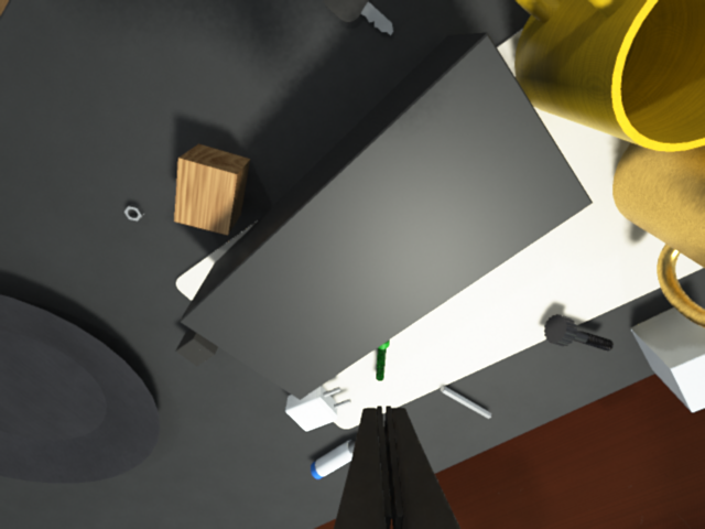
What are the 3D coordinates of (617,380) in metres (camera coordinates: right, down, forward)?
(0.251, 0.110, 0.348)

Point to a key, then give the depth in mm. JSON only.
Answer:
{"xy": [357, 9], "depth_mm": 193}

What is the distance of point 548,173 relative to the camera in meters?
0.173

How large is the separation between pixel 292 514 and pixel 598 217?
481 mm

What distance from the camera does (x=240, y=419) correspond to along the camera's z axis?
1.217 feet

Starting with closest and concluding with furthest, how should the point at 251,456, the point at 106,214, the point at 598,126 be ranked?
the point at 598,126 < the point at 106,214 < the point at 251,456

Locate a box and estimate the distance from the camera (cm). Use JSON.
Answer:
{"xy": [391, 222], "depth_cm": 18.4}

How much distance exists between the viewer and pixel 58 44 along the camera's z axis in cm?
20.2

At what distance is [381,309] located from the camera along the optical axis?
0.213 m

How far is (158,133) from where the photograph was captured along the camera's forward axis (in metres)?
0.227

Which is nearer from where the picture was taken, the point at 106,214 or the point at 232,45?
the point at 232,45

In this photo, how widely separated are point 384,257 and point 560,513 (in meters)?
0.523

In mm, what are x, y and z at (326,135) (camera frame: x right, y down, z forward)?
(-16, -81, 229)

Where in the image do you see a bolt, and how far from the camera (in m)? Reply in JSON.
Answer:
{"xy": [381, 360], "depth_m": 0.315}

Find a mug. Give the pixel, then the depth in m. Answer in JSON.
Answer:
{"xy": [590, 61], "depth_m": 0.142}

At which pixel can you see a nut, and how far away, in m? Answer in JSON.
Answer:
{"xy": [131, 214], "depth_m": 0.253}

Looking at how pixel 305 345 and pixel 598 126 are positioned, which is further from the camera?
pixel 305 345

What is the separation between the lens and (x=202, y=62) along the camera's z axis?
0.208 m

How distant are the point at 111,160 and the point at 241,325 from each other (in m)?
0.137

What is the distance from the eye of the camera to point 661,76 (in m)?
0.181

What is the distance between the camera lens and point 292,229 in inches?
7.32

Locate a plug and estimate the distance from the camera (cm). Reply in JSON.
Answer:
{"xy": [315, 408], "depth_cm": 33.1}

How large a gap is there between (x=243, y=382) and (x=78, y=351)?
13.8cm
